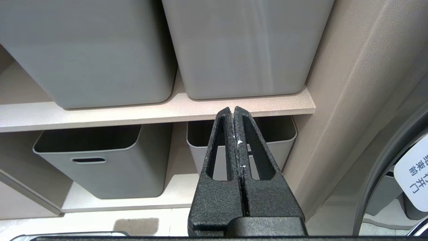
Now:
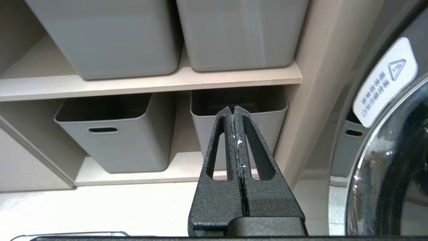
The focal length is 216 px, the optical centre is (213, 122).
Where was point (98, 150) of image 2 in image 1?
[85, 178]
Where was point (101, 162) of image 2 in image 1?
[90, 189]
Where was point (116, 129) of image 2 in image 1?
[103, 159]
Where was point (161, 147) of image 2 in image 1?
[155, 175]
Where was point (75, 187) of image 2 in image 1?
[62, 214]
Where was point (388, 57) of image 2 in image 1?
out of view
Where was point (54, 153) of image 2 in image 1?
[36, 181]
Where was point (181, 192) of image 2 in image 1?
[178, 218]
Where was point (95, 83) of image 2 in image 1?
[76, 113]
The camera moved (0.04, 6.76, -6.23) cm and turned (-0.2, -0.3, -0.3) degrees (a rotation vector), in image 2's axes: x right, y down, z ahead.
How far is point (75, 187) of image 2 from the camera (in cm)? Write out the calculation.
Same point in image 1: (62, 214)
Lens distortion: small
Corrected for the turn = (62, 214) rotated by (0.2, 0.3, 0.3) degrees = (63, 212)
Disparity in y = 212 - 187 = 25 px
Pixels from centre = 212 - 122 = 90 px
Depth = (focal length * move down - pixels from centre * move ahead) / disparity = (216 * 6.76 - 90 * (-6.23)) / 25 = (1460.16 - (-560.7)) / 25 = 2020.86 / 25 = 80.8 cm
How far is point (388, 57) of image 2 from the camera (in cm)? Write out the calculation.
Same point in image 1: out of view, so can't triangulate
Depth ~ 21.8 cm
